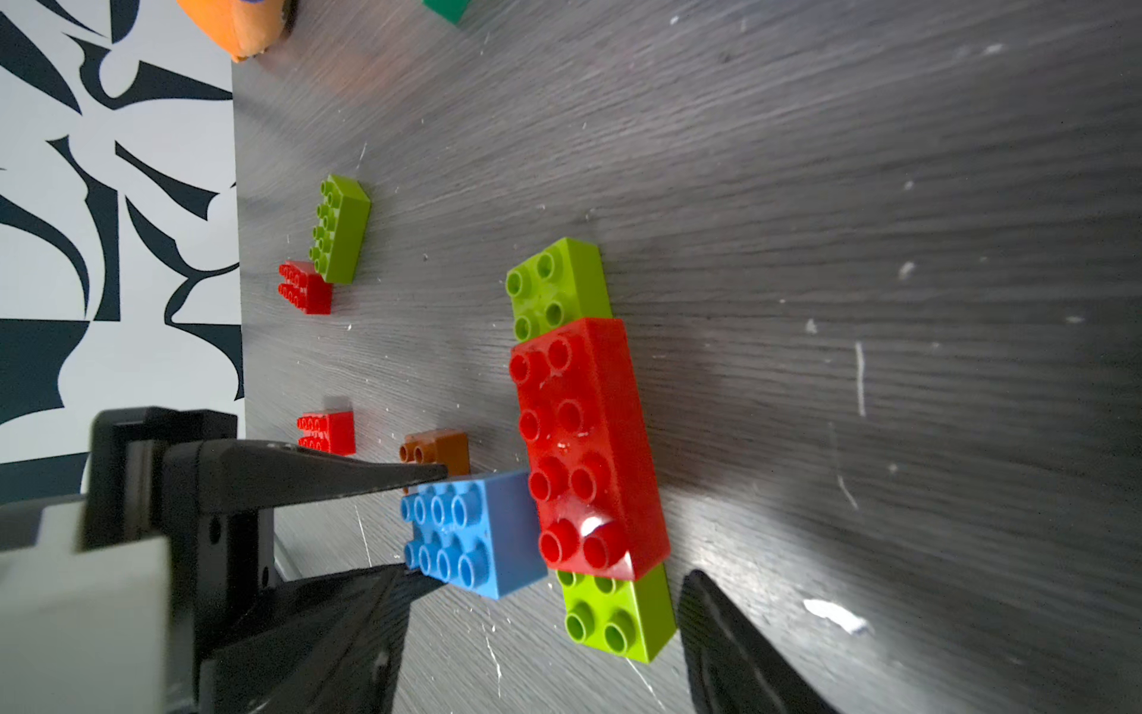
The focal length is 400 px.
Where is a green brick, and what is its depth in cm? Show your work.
Pixel: (557, 286)
Opposite edges: (511, 298), (602, 273)
Size in the image = sqrt((602 - 511)**2 + (298 - 273)**2) = 94 px
Real size ~ 3.3 cm
Distance from the camera = focal length * real size / size in the image = 400 * 3.3 / 94 = 14.0 cm
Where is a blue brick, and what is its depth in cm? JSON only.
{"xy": [473, 519], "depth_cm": 12.6}
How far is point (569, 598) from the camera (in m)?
0.125
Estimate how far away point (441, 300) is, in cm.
22.6
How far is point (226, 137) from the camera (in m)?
0.622
